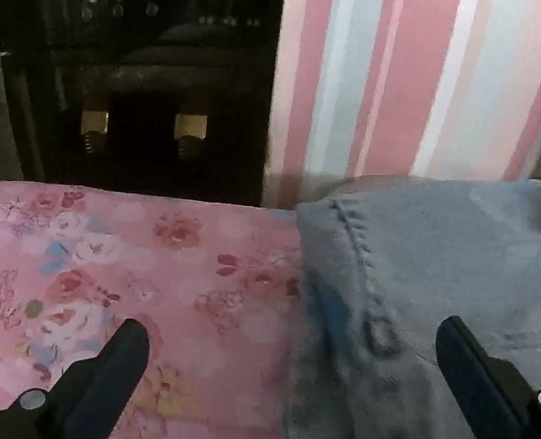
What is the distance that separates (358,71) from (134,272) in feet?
1.965

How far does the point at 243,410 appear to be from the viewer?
172 millimetres

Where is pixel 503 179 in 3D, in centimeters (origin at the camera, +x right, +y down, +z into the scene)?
(56.2, -9.9, 78.7)

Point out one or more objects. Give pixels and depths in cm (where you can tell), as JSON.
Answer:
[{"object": "folded grey denim garment", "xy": [442, 288]}, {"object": "pink-striped wall", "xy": [442, 13], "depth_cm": 58.0}, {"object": "pink floral cover", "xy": [76, 306], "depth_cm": 20.8}]

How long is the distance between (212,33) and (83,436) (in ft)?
1.237

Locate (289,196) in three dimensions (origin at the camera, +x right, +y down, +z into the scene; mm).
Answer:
(44, -53, 864)

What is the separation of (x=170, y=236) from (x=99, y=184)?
31.2 cm

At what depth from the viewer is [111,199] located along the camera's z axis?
0.296 metres

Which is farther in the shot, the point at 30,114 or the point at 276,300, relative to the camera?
the point at 30,114

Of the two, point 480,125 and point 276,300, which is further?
point 480,125

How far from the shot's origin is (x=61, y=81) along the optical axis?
0.391 meters

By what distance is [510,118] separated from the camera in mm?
692

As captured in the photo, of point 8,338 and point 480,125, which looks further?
point 480,125

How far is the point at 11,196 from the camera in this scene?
11.19 inches

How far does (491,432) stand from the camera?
2.61 inches

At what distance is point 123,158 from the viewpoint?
1.636 feet

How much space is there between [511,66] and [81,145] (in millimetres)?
807

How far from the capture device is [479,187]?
21.6 centimetres
